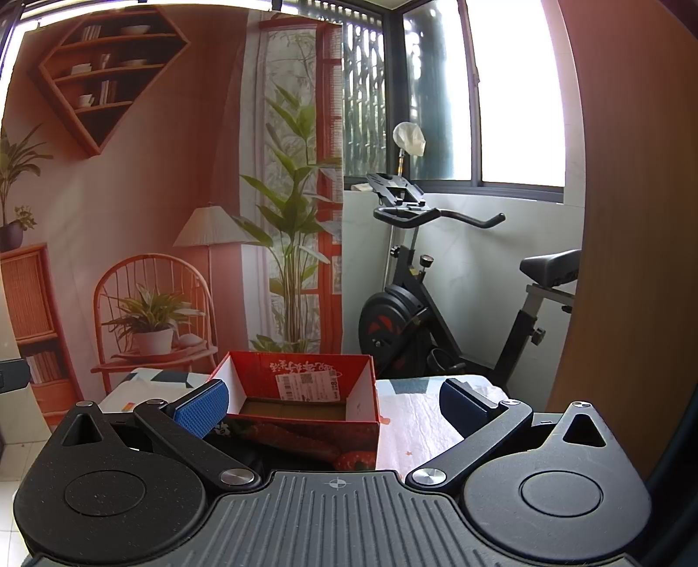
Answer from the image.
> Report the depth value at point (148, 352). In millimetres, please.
1016
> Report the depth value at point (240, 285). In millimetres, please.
1132
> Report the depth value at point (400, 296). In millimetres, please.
1421
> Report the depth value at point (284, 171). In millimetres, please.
1099
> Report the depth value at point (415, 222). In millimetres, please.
1174
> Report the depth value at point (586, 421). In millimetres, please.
67
